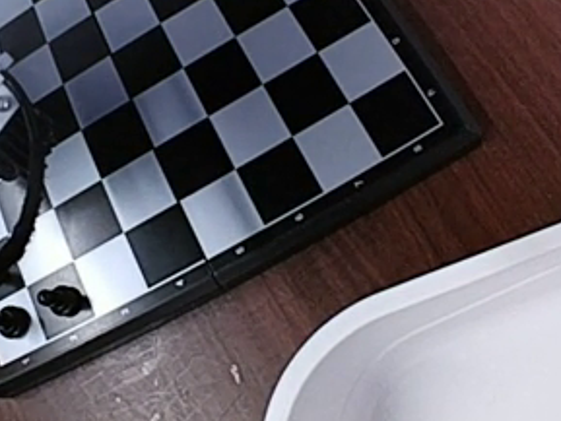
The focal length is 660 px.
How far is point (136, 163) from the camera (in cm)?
33.3
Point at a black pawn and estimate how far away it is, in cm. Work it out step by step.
Position in the image: (65, 299)
Edge pixels: (39, 301), (88, 301)
Size in pixels = 88 − 39 = 49 px
Real size ≈ 2.4 cm
Depth = focal length × real size / size in pixels = 660 × 2.4 / 49 = 32.3 cm
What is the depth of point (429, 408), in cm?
26.6
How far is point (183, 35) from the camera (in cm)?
34.8
